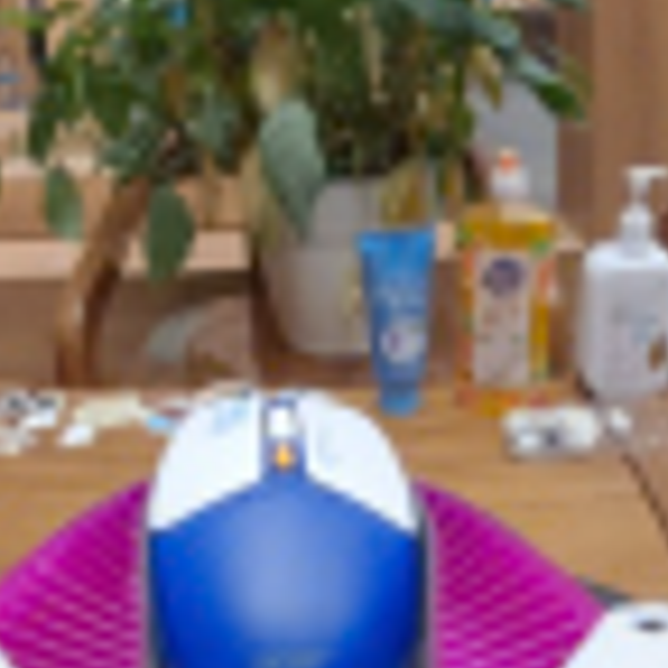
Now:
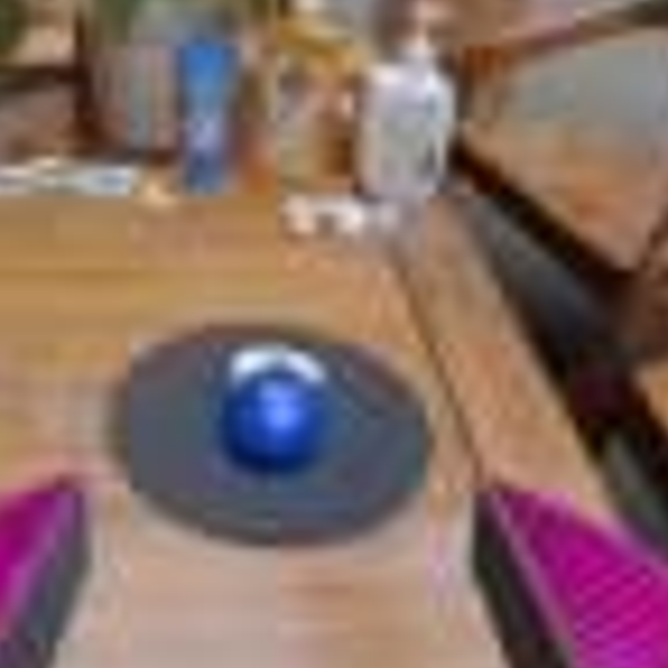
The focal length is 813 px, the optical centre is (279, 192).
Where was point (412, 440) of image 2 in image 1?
out of view
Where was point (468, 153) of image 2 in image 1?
out of view
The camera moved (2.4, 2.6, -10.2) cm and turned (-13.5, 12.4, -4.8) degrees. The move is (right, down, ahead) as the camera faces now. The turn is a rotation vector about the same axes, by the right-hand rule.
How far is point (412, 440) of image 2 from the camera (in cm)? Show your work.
Match in image 1: out of view, so can't triangulate
Depth by eye ≈ 51.8 cm
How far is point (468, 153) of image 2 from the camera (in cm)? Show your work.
Match in image 1: out of view, so can't triangulate
Depth by eye ≈ 144.1 cm
